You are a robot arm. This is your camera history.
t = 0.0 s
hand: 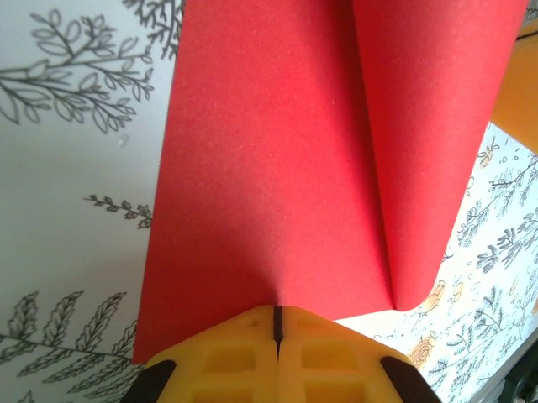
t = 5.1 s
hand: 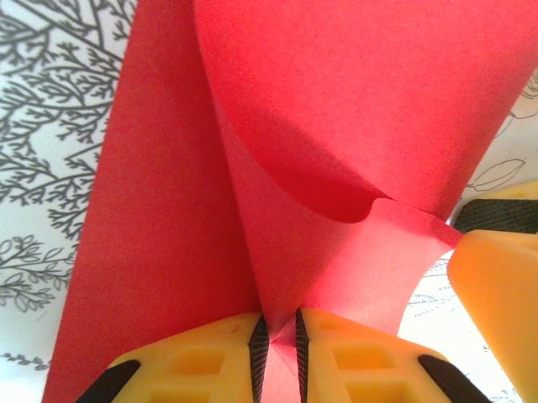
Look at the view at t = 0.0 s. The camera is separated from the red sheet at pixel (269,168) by 77 millimetres.
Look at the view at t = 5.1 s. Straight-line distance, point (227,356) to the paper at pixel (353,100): 60 millimetres.
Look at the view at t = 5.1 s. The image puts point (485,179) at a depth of 101 millimetres.
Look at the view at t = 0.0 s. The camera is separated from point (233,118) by 68 millimetres.
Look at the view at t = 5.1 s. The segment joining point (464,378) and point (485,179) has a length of 66 millimetres.
